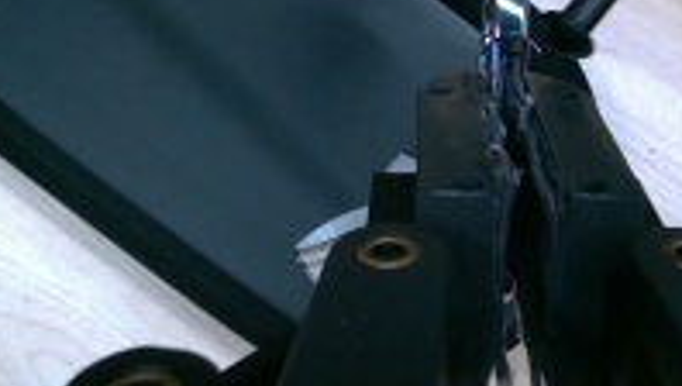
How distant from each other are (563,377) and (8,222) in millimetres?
261

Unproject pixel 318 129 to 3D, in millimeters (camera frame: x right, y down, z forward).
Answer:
(-8, -25, 290)

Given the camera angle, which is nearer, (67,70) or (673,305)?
(673,305)

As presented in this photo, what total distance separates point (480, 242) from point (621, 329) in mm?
17

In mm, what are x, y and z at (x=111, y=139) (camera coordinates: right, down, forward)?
(-85, -21, 295)

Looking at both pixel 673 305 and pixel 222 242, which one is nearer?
pixel 673 305

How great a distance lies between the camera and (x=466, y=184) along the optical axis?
0.080 m

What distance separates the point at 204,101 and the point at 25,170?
0.071 metres

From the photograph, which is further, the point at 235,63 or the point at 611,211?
the point at 235,63

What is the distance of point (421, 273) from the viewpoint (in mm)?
71

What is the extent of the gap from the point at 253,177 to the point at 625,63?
0.153 metres

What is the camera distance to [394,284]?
7.0 cm

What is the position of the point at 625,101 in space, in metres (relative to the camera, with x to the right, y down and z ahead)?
(0.113, -0.036, 0.286)

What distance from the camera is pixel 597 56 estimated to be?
0.288m

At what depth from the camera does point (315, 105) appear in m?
0.290

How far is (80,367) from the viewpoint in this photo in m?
0.293

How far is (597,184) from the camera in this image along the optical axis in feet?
0.251

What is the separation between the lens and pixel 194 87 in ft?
0.966

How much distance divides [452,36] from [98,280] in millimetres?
162

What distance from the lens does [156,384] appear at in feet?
0.212

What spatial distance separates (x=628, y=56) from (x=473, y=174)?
0.235 m
